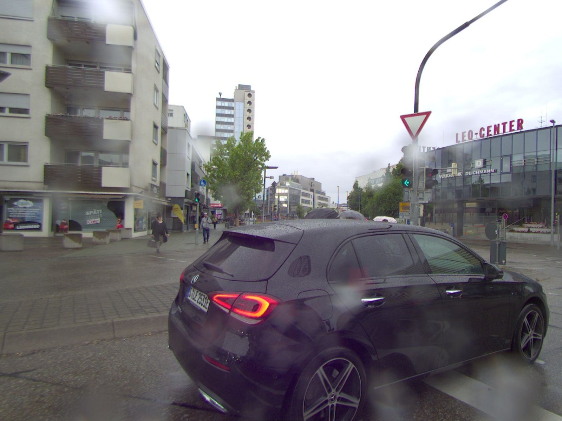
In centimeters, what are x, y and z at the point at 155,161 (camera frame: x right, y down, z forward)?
(-976, -366, 2725)

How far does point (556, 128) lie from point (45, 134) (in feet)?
148

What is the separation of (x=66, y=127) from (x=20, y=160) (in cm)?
334

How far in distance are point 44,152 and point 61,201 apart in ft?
9.64

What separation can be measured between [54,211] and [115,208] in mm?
3817

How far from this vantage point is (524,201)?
42.5 m

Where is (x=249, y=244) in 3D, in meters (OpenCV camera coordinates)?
(-0.20, 0.21, 2.26)

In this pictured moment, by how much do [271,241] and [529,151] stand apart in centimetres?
4465

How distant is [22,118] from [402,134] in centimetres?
2189

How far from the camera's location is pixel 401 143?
9233mm

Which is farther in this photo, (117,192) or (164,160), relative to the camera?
(164,160)

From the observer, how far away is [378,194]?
6902cm

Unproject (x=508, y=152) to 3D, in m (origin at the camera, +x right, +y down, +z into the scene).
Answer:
(25.88, -6.32, 38.88)

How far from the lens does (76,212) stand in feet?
69.1

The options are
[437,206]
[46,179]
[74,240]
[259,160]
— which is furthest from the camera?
[437,206]

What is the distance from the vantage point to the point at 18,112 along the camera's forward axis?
24.8 metres

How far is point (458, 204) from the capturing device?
48065 millimetres

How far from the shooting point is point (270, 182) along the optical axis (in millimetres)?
29176

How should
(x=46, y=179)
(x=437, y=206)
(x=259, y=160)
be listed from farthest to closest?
1. (x=437, y=206)
2. (x=259, y=160)
3. (x=46, y=179)

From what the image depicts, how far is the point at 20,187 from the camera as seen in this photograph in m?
20.5

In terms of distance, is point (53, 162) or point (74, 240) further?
point (53, 162)

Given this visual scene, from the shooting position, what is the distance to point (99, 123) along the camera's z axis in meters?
21.0

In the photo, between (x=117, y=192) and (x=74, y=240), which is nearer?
(x=74, y=240)
